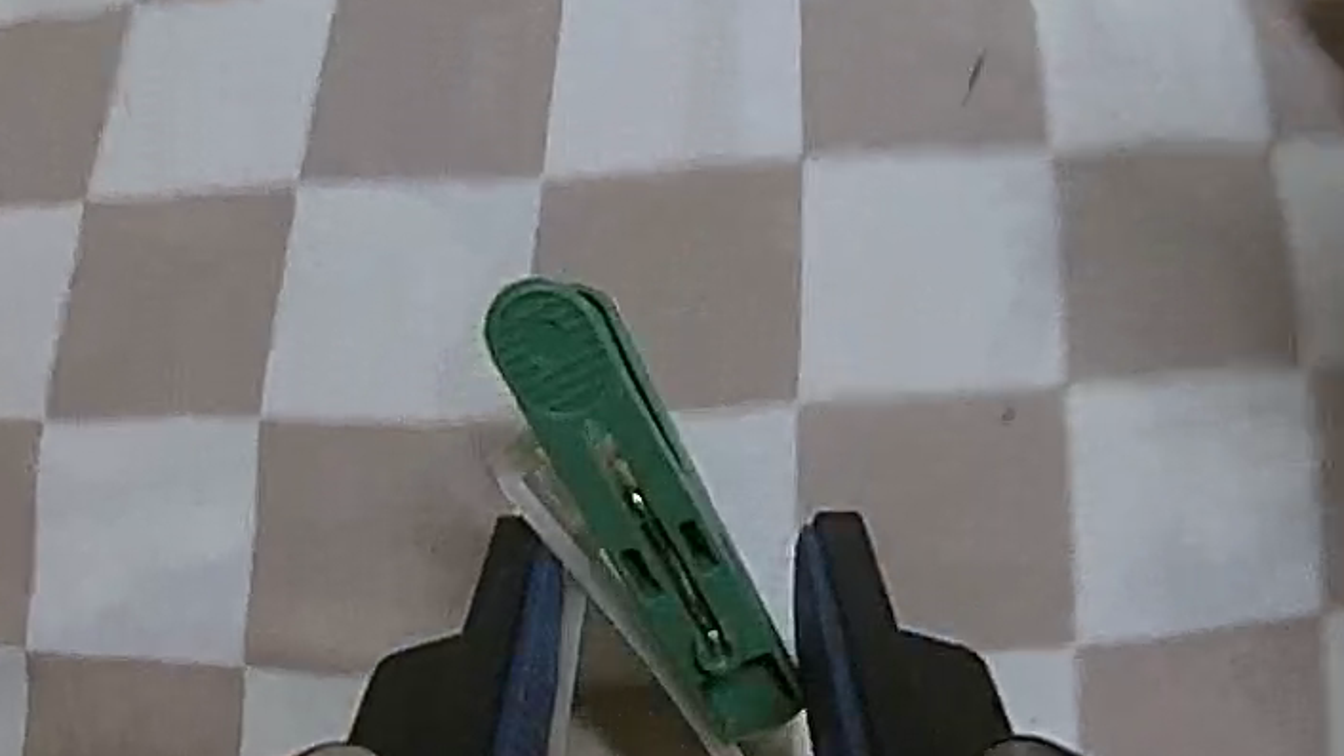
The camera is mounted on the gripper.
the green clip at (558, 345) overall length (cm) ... 6
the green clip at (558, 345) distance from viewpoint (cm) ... 13
